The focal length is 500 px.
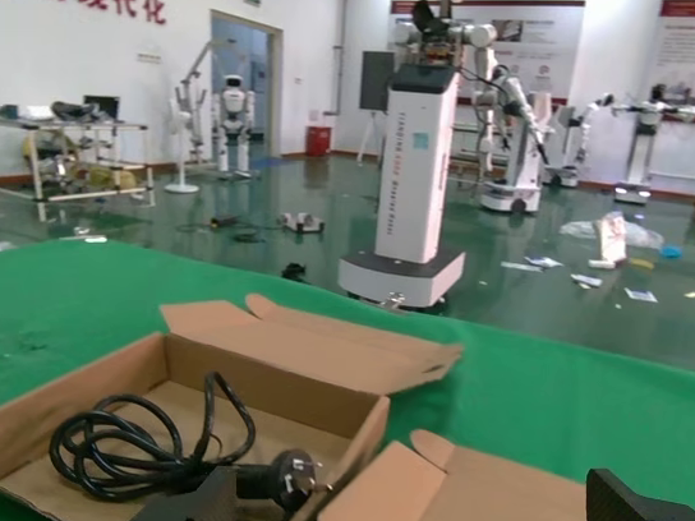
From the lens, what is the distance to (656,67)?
566.7 cm

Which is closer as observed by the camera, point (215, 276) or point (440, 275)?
point (215, 276)

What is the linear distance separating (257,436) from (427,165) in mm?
2137

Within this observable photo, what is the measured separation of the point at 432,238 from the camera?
2.605 m

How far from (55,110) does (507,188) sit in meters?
4.167

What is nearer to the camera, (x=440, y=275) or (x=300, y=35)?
(x=440, y=275)

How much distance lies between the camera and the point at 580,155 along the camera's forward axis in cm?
612.2

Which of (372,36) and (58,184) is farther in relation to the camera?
(372,36)

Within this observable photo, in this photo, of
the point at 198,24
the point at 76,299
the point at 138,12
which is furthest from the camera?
the point at 198,24

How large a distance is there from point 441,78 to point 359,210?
9.121ft

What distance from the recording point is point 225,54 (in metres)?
6.299

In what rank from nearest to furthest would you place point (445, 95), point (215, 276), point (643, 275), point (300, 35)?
1. point (215, 276)
2. point (445, 95)
3. point (643, 275)
4. point (300, 35)

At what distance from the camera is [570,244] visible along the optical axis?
13.930 feet

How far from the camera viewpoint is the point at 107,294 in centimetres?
73.4

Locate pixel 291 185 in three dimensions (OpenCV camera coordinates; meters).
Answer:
(-0.665, -0.901, 6.128)

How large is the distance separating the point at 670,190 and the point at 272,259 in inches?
199.09

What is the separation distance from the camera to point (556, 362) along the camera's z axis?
60.9 cm

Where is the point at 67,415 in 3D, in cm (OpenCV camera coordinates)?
(-23.0, 12.8, 41.7)

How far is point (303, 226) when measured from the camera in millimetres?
4259

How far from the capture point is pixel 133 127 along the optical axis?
473.2 cm

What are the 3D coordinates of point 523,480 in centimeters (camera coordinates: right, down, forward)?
(14.2, 17.9, 39.3)

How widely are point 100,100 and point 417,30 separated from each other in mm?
3100

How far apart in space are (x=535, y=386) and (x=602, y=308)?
8.841ft
